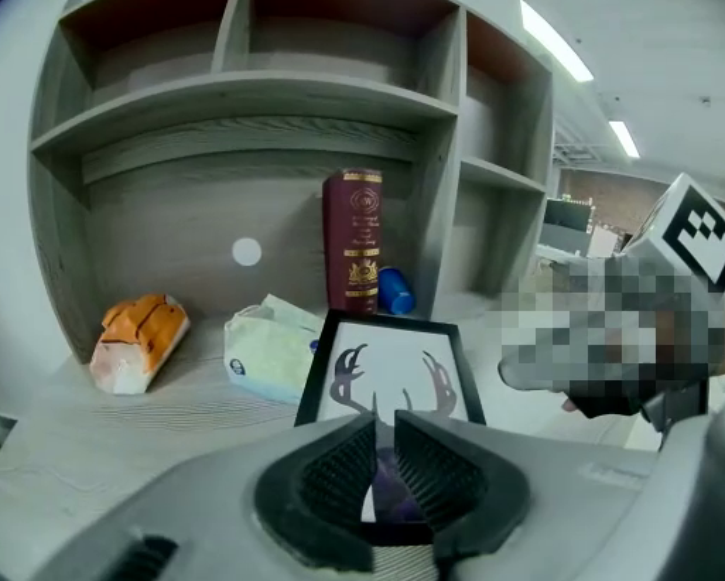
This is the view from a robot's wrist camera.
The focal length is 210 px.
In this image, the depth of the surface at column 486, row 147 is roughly 39.8 cm.
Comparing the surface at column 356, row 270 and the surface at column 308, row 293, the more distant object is the surface at column 308, row 293.
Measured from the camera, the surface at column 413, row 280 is 40.8 cm away.
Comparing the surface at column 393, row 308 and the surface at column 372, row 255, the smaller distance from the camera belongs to the surface at column 372, row 255.
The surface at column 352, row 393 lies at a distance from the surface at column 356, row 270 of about 13.0 cm.
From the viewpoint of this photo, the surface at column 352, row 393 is 16.5 cm away.
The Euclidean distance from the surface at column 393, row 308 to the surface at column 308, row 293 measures 16.5 cm.
